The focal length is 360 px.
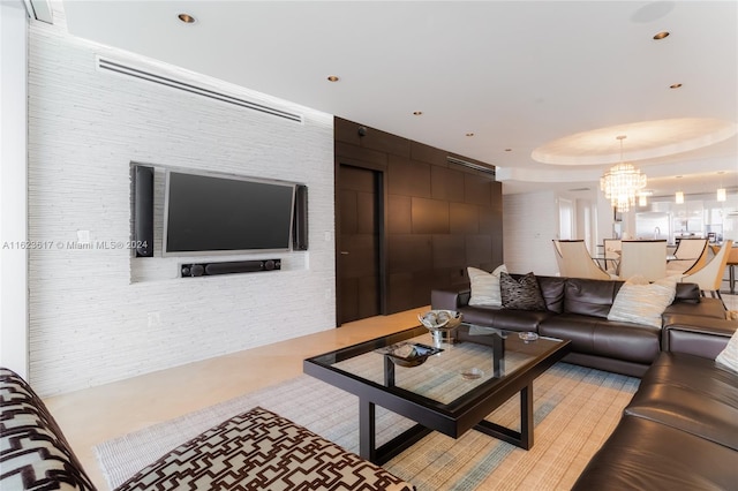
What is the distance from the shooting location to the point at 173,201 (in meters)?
3.29

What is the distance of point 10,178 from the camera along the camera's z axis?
2533 millimetres

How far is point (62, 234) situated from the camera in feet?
9.30

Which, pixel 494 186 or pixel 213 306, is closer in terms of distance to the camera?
pixel 213 306

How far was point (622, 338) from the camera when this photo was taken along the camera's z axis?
112 inches

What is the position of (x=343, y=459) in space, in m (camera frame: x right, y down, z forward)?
(-0.09, 0.78, 1.29)

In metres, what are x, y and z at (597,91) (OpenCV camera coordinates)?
(2.53, -1.70, 3.93)

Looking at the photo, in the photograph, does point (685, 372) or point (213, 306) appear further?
point (213, 306)

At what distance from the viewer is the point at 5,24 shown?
99.9 inches

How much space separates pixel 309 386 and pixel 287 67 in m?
2.88

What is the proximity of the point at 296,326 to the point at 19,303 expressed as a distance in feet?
8.18

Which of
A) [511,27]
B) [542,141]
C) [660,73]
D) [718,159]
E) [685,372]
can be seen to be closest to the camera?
[685,372]

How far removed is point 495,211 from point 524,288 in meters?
4.43

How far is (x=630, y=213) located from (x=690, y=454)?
1190 centimetres

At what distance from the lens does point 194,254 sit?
3.50 metres

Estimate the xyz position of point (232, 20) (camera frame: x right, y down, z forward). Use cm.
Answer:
(-101, -167, 263)

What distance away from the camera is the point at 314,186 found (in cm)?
455

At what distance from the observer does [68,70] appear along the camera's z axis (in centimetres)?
286

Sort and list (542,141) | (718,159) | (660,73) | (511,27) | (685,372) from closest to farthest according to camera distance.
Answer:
(685,372), (511,27), (660,73), (542,141), (718,159)

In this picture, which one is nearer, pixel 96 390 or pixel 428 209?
pixel 96 390

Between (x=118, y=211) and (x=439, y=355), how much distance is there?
294 cm

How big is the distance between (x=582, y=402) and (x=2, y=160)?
4.46 metres

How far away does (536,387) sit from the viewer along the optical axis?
2807 millimetres
